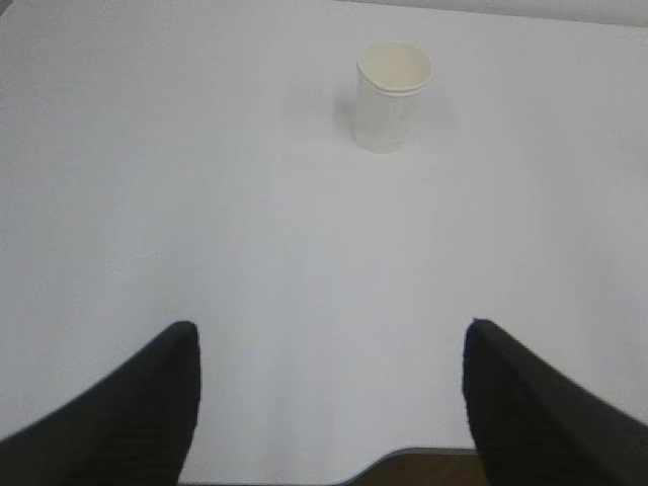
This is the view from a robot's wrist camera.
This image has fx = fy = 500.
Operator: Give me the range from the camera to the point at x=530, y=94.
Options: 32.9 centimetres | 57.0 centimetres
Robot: 57.0 centimetres
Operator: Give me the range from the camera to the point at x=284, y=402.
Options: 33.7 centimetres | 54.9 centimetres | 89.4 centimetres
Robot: 33.7 centimetres
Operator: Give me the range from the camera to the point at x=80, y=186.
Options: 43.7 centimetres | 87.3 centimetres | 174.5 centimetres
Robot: 43.7 centimetres
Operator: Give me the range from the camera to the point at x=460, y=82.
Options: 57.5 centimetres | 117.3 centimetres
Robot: 57.5 centimetres
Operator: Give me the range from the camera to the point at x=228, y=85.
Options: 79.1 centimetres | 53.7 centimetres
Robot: 53.7 centimetres
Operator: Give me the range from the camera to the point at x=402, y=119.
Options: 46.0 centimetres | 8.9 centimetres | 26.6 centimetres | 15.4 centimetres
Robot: 46.0 centimetres
